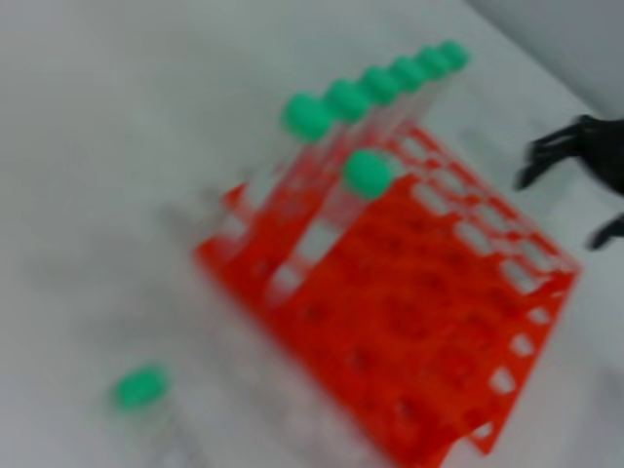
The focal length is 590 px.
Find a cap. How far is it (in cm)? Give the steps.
Pixel: (367, 173)
Edge pixels: (349, 158), (386, 188)
Apparent span = √((386 - 349)² + (188 - 158)²) = 48 px
Physical span ≈ 2.0 cm
Distance from the camera = focal length · physical span / apparent span = 590 · 2.0 / 48 = 24.6 cm
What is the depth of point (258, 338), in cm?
31.3
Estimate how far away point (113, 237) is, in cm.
30.8
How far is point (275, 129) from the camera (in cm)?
44.0
